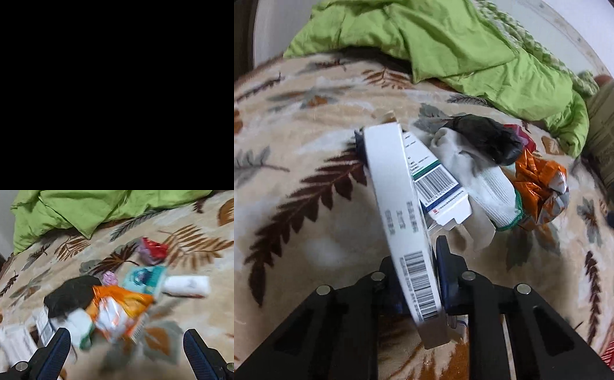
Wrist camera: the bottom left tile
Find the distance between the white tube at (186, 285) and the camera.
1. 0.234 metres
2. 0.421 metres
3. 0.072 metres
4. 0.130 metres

1

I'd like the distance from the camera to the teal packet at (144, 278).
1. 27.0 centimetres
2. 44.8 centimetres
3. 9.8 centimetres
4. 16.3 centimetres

1

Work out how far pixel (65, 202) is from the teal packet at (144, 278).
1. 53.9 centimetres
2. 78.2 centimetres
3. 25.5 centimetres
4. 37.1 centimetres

4

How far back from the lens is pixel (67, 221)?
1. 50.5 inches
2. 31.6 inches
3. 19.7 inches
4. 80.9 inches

3

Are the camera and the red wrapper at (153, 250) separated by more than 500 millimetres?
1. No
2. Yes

1

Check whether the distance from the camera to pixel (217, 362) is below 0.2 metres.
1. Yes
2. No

1

